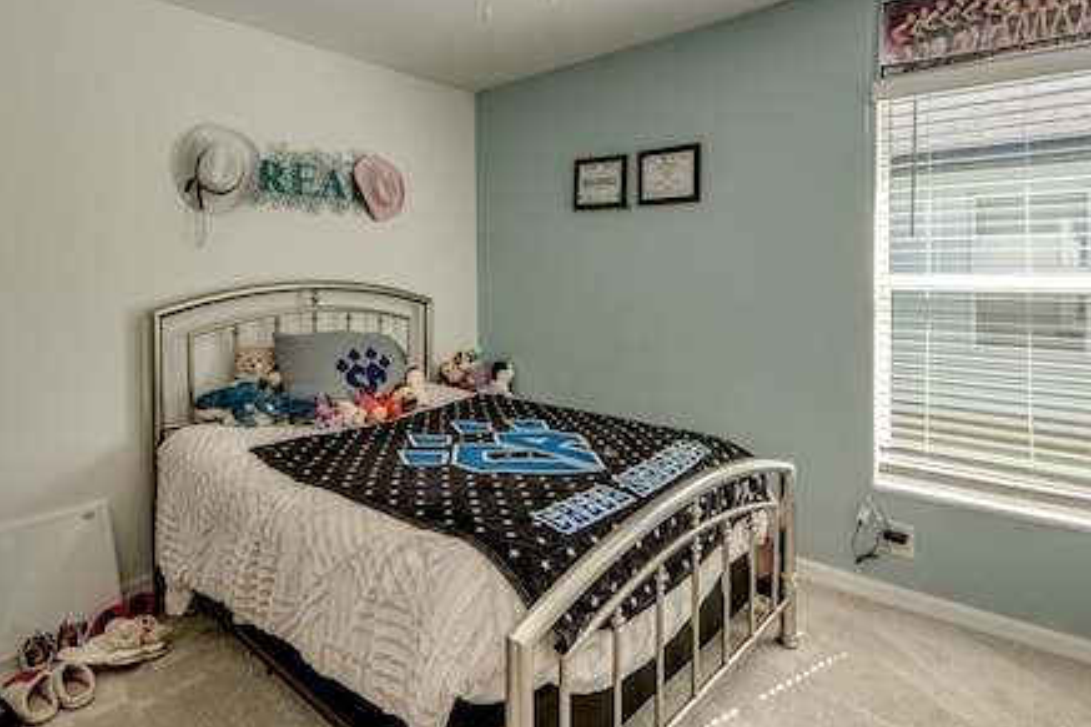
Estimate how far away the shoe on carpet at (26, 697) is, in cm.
196.4
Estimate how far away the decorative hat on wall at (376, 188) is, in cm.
353.1
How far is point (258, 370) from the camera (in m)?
2.923
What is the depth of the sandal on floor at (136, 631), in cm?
228.1
